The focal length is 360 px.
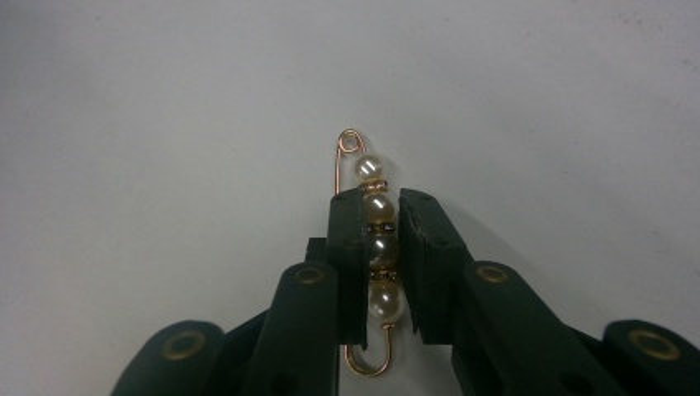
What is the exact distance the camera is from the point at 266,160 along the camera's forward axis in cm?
12.4

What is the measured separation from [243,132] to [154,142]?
3.6cm

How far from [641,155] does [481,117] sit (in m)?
0.05

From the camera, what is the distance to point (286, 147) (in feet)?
0.41

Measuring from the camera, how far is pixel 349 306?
2.89 inches

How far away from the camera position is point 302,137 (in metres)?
0.12

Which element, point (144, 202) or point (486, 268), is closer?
point (486, 268)

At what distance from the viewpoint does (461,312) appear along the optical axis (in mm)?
68

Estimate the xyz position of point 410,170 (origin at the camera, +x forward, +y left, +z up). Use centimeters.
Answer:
(11.5, -1.9, 0.9)

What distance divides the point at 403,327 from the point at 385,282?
0.01m

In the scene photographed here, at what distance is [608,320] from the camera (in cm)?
9.5

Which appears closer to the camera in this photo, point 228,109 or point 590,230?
point 590,230

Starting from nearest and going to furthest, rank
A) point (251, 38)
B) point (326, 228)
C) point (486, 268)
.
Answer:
point (486, 268) → point (326, 228) → point (251, 38)

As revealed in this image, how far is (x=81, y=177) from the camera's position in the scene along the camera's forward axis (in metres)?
0.14

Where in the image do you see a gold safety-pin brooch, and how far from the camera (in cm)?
(367, 169), 10.9 cm

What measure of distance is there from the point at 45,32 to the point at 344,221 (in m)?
0.17

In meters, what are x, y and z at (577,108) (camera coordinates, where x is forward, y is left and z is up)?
(0.110, -0.070, 0.028)

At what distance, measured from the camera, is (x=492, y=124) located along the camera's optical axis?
11.3cm
